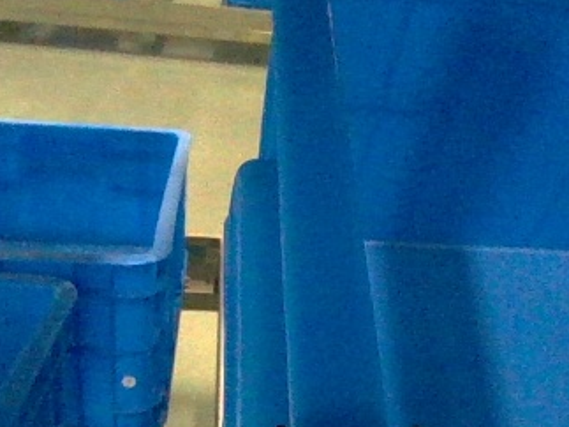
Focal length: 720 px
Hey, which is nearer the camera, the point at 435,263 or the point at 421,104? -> point at 421,104
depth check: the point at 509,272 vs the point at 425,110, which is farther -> point at 509,272
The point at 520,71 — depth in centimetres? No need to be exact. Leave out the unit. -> 26
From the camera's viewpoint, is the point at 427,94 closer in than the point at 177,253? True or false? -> True.
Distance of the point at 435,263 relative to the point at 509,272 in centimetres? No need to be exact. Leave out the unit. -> 3
